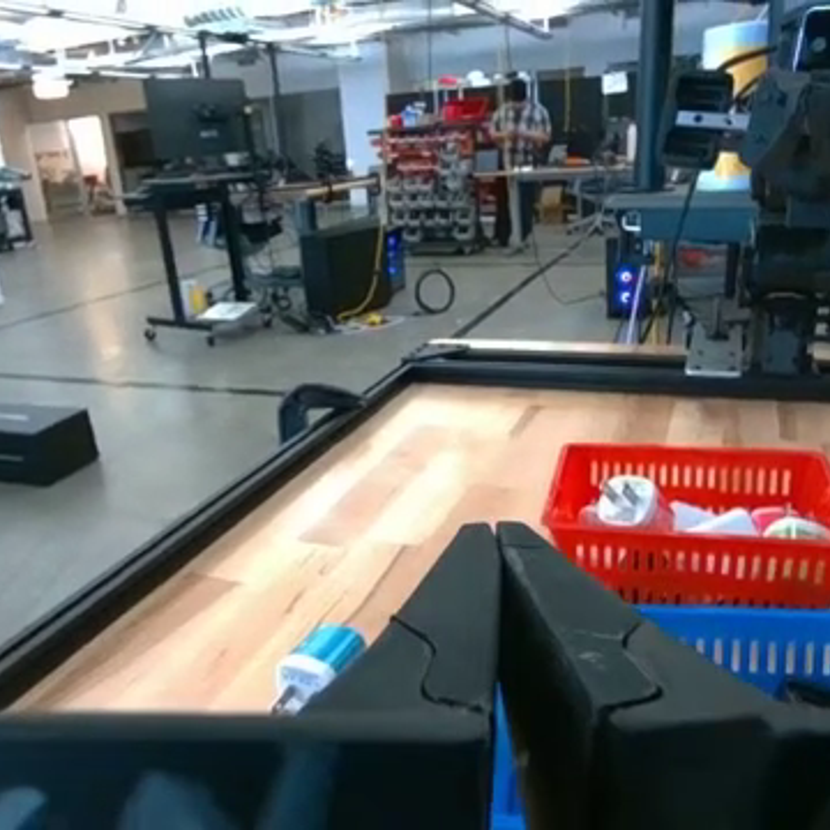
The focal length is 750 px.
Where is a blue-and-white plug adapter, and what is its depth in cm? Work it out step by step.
Pixel: (330, 649)
Opposite edges: (278, 696), (349, 630)
Apparent span = √((349 - 278)² + (696 - 630)²) = 97 px
Actual span ≈ 4.3 cm
Distance from the camera = focal length · actual span / apparent span = 750 · 4.3 / 97 = 33.2 cm
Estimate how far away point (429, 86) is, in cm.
507.5
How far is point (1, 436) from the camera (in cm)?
272.7
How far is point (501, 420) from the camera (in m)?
0.676
